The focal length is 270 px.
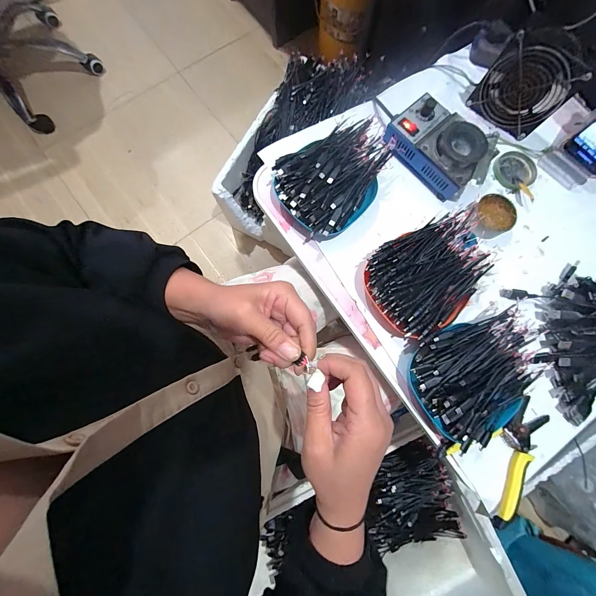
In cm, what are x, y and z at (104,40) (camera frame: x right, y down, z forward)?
(-78.7, -104.7, 110.7)

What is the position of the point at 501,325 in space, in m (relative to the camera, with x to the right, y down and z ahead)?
(0.270, 0.036, 0.361)

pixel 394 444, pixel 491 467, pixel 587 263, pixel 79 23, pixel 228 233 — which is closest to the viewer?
pixel 491 467

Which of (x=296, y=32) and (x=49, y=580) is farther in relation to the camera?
(x=296, y=32)

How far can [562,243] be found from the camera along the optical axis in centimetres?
43.7

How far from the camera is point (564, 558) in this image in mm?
559

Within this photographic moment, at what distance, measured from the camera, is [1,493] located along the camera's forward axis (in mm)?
139

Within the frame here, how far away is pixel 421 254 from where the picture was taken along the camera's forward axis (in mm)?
369

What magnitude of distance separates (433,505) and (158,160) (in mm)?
1321

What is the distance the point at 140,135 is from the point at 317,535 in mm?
1319

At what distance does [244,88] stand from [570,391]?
130.3 cm

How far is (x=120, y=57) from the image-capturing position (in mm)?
1125

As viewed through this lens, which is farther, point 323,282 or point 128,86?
point 128,86

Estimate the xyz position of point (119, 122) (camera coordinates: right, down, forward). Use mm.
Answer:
(-707, -696, 1080)

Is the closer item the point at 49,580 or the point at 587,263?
the point at 49,580

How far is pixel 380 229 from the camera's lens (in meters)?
0.429

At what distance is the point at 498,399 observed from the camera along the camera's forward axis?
1.145 feet

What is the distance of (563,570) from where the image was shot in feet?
1.795

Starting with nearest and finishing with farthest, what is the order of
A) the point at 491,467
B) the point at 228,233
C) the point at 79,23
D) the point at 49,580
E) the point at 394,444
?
the point at 49,580
the point at 491,467
the point at 394,444
the point at 228,233
the point at 79,23

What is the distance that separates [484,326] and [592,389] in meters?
0.181

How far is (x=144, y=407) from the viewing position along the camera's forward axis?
0.202 meters

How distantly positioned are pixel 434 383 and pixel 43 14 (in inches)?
68.66
